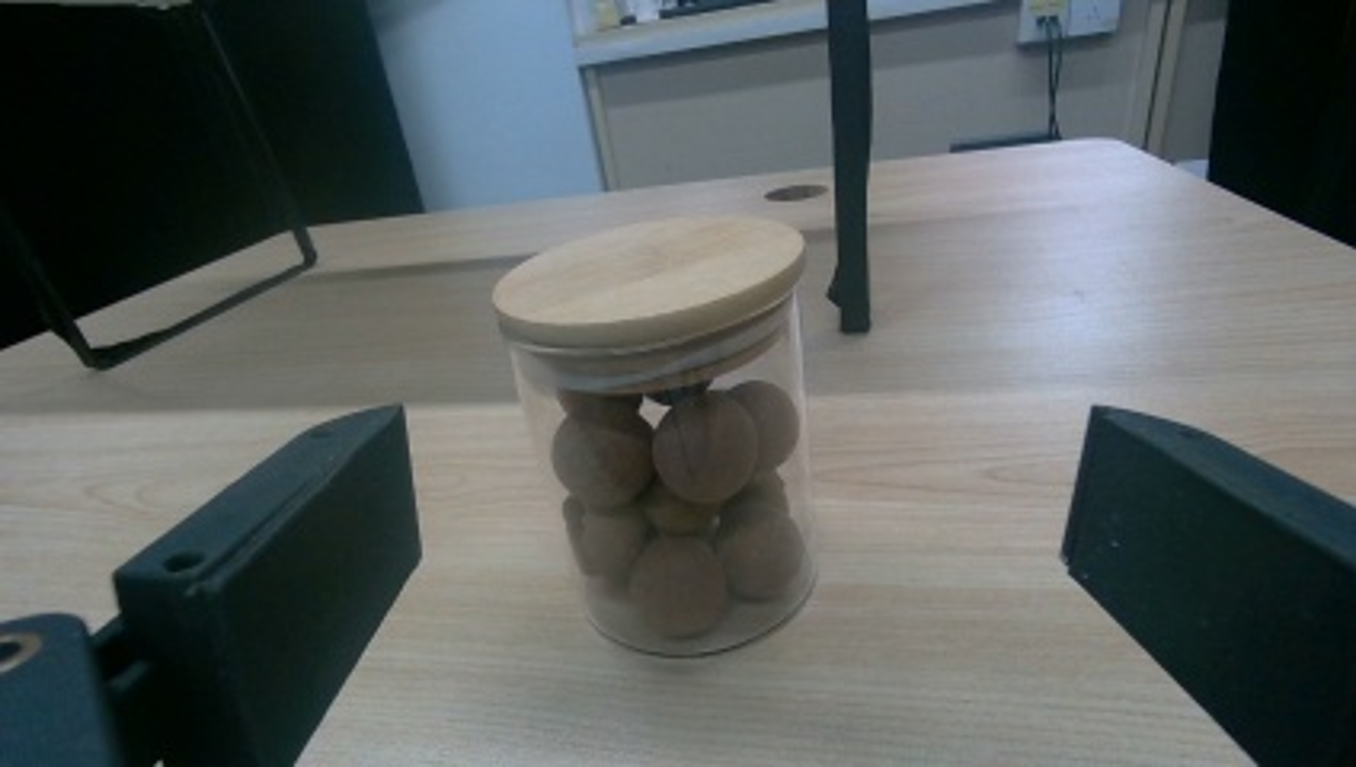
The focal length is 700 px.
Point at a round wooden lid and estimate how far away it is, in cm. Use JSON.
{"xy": [657, 279], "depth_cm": 15.3}
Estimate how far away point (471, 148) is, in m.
1.799
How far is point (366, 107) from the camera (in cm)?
146.5
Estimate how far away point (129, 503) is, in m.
0.276
